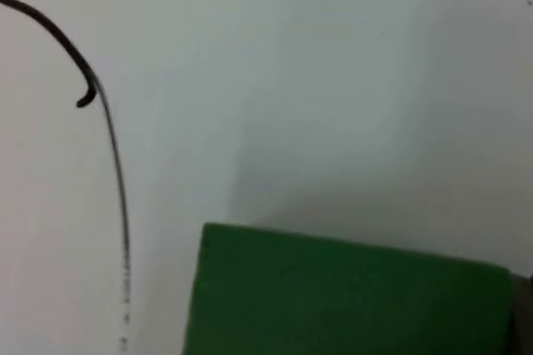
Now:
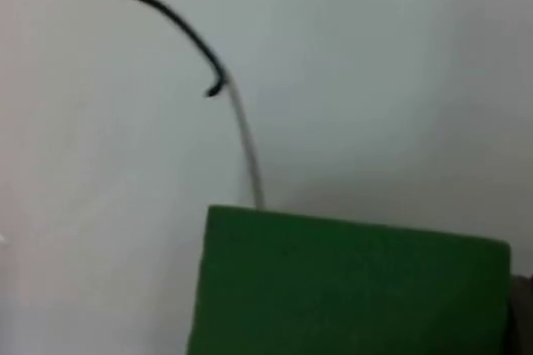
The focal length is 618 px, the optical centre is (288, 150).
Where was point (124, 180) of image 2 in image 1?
out of view
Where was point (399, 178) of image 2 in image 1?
[270, 187]
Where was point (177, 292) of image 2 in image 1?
[45, 307]
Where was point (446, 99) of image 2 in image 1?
[317, 108]
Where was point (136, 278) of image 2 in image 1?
[4, 293]
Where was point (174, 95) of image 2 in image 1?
[45, 105]
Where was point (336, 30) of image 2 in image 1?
[210, 38]
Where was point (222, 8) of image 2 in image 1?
[96, 16]
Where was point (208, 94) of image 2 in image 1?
[77, 104]
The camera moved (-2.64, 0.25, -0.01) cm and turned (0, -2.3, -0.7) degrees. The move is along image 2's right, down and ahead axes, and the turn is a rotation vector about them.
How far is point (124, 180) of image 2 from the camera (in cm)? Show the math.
In image 1: out of view, so can't triangulate
Depth ≈ 16.4 cm
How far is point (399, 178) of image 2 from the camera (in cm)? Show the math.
In image 1: (270, 187)
Lens distortion: small
Corrected for the turn = (270, 187) rotated by (0, 2.3, 0.7) degrees = (294, 187)
Parallax in x = 294 - 399 = -105 px
Pixels from centre = 294 - 288 = 6 px
Depth = (focal length × move right - pixels from centre × move ahead) / parallax = (618 × (-2.64) - 6 × (-0.01)) / (-105) = (-1631.52 - (-0.06)) / (-105) = -1631.46 / (-105) = 15.5 cm
